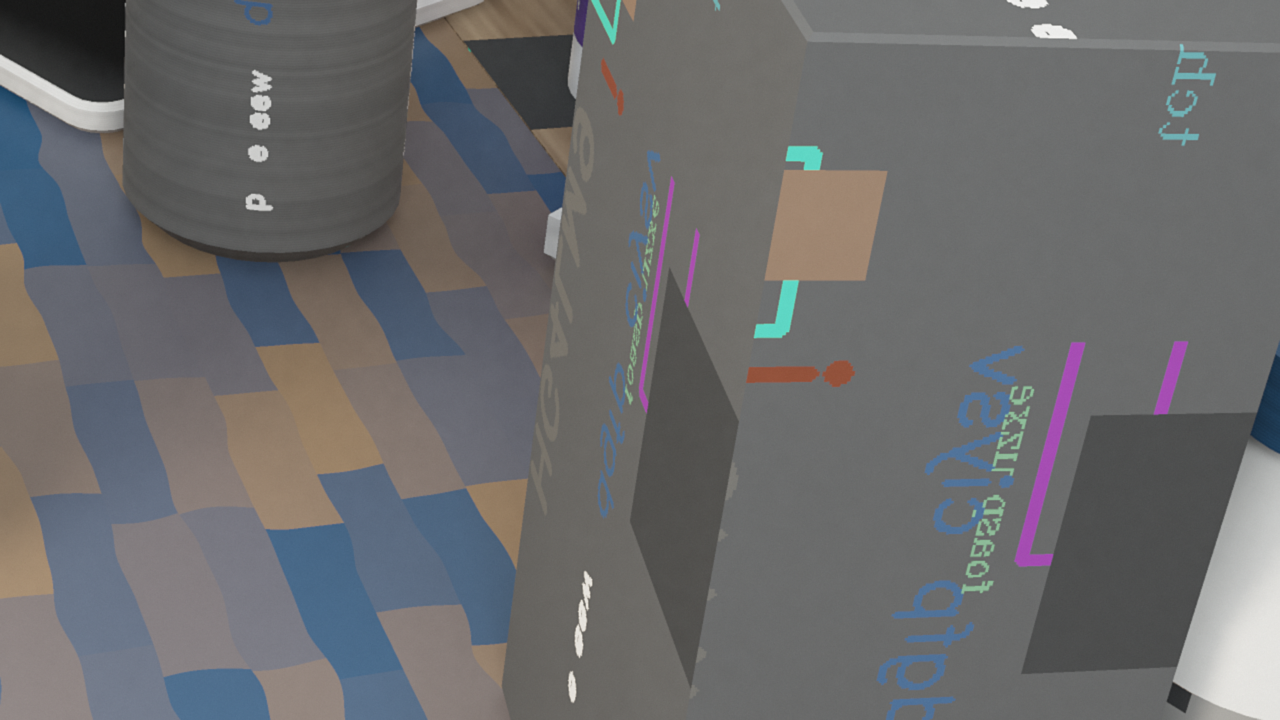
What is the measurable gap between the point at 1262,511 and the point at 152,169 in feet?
0.958

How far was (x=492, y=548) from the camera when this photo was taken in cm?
47.1

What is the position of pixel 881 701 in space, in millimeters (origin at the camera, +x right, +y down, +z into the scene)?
(32, 45, 324)

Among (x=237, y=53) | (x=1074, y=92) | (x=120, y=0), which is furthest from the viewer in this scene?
(x=120, y=0)

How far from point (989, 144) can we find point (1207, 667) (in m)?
0.097

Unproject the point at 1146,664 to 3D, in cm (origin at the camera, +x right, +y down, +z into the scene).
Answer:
(6.9, 4.1, 33.1)

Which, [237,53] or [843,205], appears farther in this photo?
[237,53]

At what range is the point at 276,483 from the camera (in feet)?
1.574

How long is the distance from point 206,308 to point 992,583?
26.0 cm

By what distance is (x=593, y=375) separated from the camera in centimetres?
36.5

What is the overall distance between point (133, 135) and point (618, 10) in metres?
0.225

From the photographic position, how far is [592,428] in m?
0.366

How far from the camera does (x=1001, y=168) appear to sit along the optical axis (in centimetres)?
28.1

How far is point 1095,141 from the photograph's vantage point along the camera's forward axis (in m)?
0.282

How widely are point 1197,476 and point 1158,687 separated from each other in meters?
0.036

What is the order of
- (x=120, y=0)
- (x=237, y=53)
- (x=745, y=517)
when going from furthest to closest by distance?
(x=120, y=0)
(x=237, y=53)
(x=745, y=517)

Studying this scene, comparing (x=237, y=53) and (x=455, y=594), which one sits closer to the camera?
(x=455, y=594)

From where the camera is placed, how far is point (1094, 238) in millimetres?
290

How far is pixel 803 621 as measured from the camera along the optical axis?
1.026 ft

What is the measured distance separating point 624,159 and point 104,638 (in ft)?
0.492

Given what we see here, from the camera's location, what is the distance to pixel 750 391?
291mm

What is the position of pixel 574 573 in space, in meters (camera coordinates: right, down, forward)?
(-0.010, 0.033, 0.379)

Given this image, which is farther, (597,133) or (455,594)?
(455,594)
